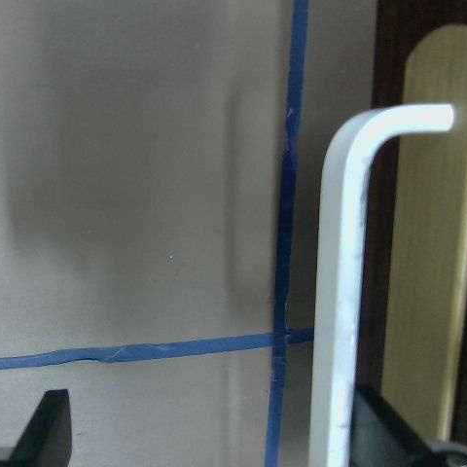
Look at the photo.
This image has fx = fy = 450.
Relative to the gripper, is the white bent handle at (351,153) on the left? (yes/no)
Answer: no
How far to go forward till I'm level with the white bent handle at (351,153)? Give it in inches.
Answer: 0.5
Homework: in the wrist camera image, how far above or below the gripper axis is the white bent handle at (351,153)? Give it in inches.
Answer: up 3.4
